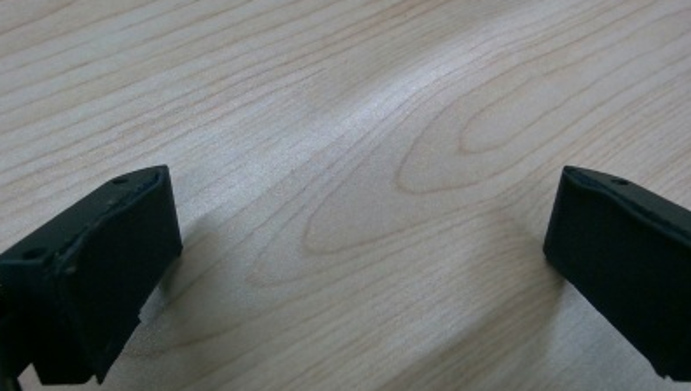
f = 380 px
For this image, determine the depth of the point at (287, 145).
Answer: roughly 4.4in
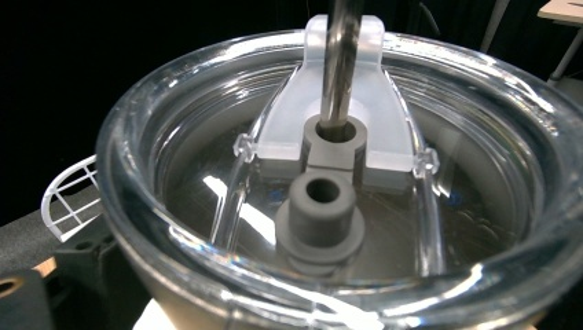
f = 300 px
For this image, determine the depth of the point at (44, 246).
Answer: roughly 48.8in
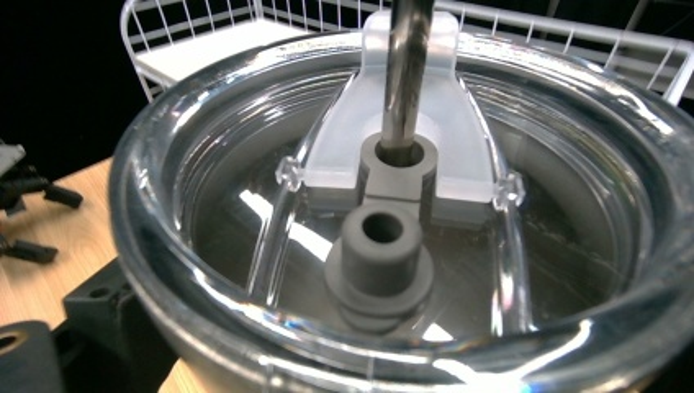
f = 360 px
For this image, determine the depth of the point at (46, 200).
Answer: roughly 18.2in
